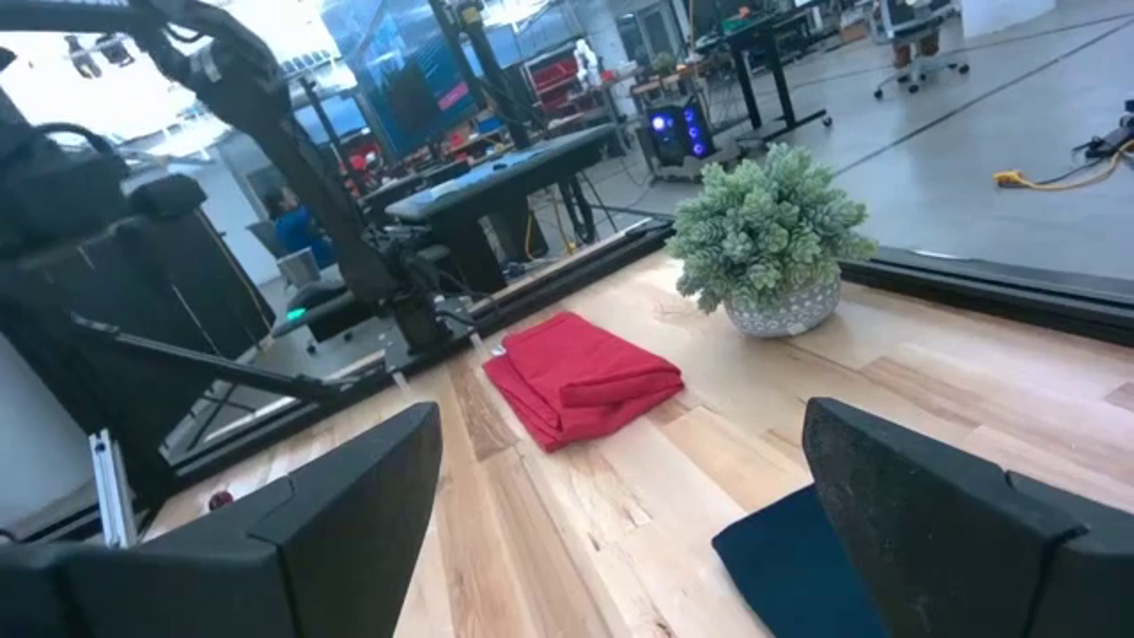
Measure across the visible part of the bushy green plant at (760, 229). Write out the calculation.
Actual span ≈ 13.0 cm
Edge pixels: (675, 256), (851, 201)
Span in the image = √((851 - 675)² + (256 - 201)²) = 184 px
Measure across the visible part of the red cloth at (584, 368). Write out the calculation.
Actual span ≈ 12.3 cm
Edge pixels: (515, 411), (627, 342)
Span in the image = √((627 - 515)² + (411 - 342)²) = 132 px
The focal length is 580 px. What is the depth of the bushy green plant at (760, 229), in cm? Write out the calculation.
Depth = focal length · actual span / span in the image = 580 · 13.0 / 184 = 41.0 cm
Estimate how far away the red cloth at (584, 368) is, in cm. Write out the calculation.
Depth = focal length · actual span / span in the image = 580 · 12.3 / 132 = 54.0 cm
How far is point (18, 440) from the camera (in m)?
2.918
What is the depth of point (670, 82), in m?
3.997
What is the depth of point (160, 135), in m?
3.840
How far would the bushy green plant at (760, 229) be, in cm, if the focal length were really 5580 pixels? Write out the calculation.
Depth = focal length · actual span / span in the image = 5580 · 13.0 / 184 = 394.2 cm
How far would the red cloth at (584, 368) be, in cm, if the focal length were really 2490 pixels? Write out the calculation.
Depth = focal length · actual span / span in the image = 2490 · 12.3 / 132 = 232.0 cm
